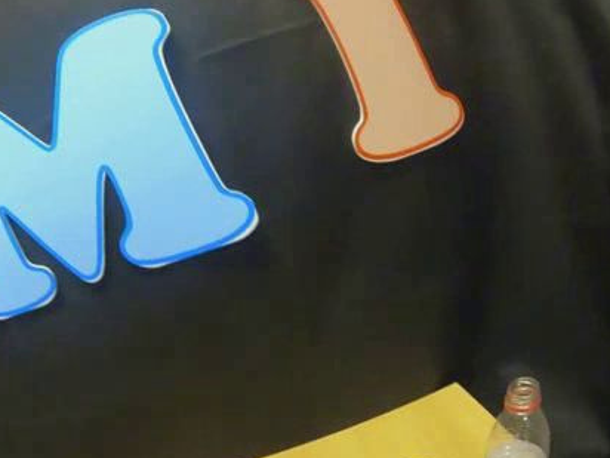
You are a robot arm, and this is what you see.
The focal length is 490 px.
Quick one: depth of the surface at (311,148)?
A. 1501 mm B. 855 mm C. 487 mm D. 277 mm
C. 487 mm
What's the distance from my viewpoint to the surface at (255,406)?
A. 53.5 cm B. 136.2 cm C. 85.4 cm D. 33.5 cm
A. 53.5 cm
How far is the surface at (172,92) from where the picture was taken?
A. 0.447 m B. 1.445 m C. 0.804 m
A. 0.447 m
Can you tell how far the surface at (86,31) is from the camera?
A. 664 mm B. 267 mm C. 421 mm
C. 421 mm
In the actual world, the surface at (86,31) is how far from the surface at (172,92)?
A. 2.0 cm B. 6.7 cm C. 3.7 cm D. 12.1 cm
D. 12.1 cm
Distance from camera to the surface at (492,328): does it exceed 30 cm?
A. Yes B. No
A. Yes
